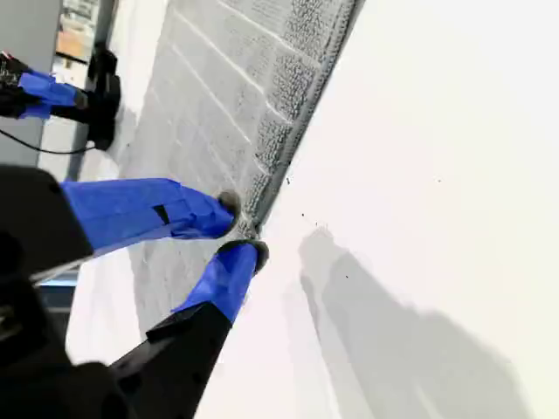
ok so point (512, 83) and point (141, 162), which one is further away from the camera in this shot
point (141, 162)
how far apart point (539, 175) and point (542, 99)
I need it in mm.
18
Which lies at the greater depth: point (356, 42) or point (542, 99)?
point (356, 42)
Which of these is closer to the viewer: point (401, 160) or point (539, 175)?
point (539, 175)
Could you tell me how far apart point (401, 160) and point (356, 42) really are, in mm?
55
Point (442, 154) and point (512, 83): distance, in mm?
24
